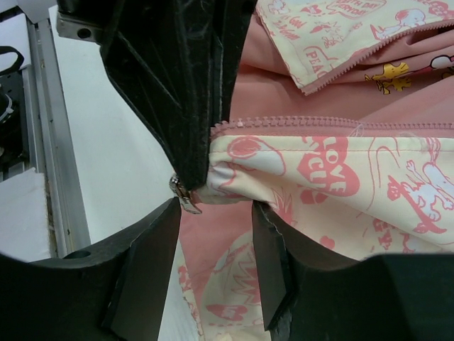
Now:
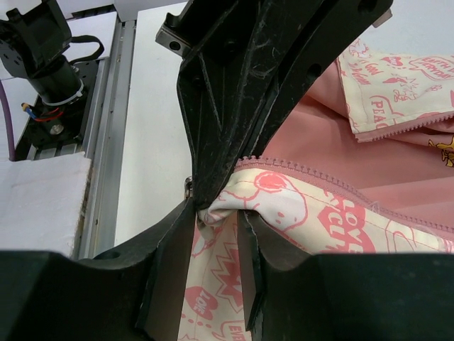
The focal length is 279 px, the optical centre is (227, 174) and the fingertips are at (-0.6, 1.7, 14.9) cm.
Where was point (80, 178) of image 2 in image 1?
[38, 194]
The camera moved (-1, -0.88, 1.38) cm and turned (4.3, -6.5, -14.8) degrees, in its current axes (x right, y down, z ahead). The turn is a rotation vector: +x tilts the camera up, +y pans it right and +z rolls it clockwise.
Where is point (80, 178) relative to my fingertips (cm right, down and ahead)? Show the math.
Match in image 1: (38, 194)
Lens distortion: small
Without the rotation = (38, 194) rotated by (-4.3, 6.5, 14.8) degrees = (79, 171)
Disparity in y = 171 − 178 = -7 px, too small to triangulate
Depth by eye ≈ 34.7 cm
Right of the camera ≈ -18.5 cm
Down from the camera ≈ 0.5 cm
Offset = (right, down, depth) − fingertips = (-18.5, 0.5, 34.7) − (-0.6, 1.7, 14.9) = (-17.9, -1.2, 19.8) cm
Would the fingertips close on that exact spot? no
